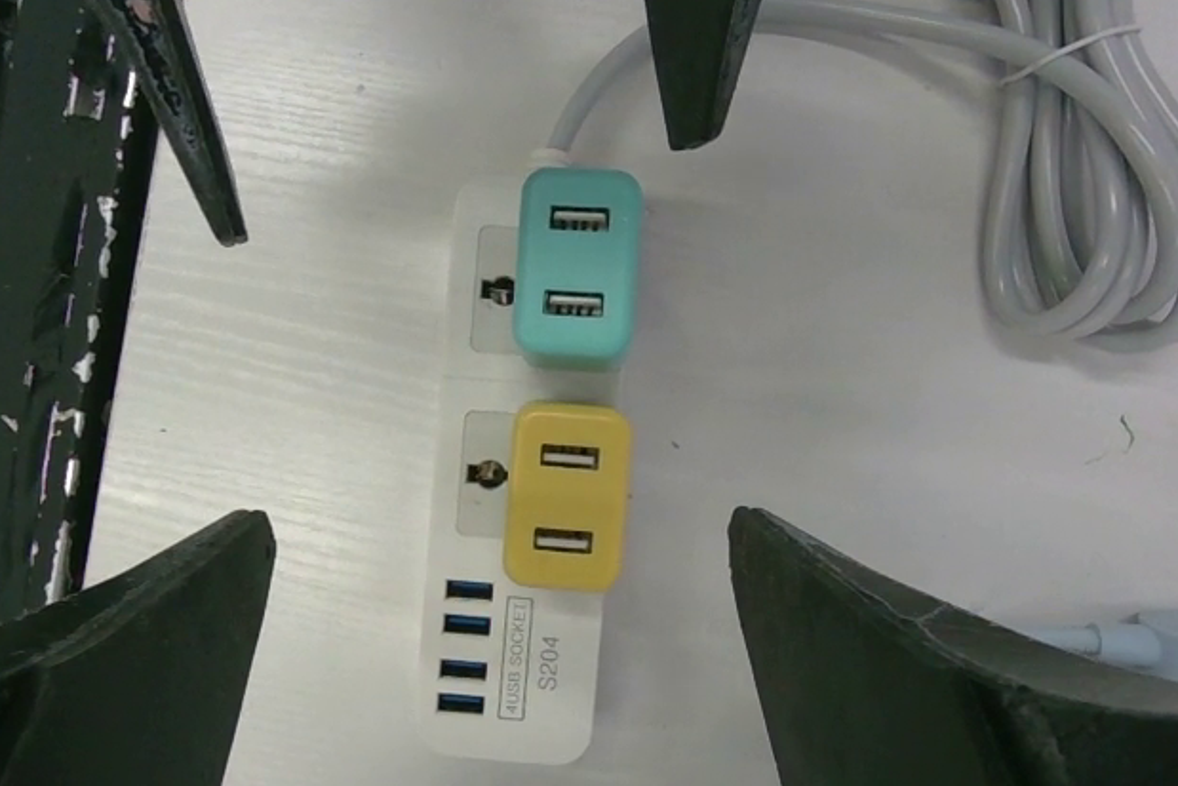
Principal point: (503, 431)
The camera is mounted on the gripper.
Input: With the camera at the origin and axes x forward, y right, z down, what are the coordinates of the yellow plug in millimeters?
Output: 175, 14, 2
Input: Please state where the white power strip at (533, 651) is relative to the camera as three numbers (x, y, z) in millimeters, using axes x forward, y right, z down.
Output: 222, 8, 59
